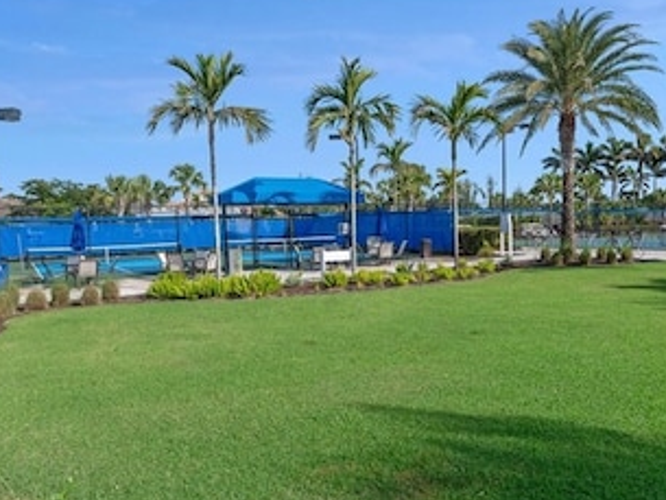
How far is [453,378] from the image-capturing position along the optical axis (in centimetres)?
757

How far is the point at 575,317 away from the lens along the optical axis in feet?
39.3

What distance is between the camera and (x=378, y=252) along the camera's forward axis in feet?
95.4

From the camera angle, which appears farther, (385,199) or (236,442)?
(385,199)

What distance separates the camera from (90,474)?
500 centimetres

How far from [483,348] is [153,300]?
378 inches

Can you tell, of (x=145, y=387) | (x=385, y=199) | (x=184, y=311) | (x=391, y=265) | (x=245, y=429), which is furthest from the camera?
(x=385, y=199)

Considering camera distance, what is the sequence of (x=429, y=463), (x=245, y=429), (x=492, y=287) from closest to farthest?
(x=429, y=463) < (x=245, y=429) < (x=492, y=287)

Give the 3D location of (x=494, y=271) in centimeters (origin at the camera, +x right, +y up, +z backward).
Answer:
(493, -69, -2301)

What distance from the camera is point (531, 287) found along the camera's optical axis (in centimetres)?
1780

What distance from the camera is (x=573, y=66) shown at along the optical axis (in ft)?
82.4

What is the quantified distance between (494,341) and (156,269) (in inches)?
691

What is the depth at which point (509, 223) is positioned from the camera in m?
31.4

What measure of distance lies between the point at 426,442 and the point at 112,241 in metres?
22.2

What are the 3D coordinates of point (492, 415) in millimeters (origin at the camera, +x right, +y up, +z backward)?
(1290, -1343, -6041)

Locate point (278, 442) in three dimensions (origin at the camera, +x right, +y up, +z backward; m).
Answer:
(-0.40, -1.41, -5.53)

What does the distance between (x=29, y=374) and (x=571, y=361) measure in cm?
604

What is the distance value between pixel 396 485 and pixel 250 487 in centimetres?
89

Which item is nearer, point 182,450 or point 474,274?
point 182,450

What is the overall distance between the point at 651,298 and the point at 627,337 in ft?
17.6

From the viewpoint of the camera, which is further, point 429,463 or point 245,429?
point 245,429

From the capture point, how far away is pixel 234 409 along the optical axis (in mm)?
6567

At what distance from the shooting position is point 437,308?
13906mm
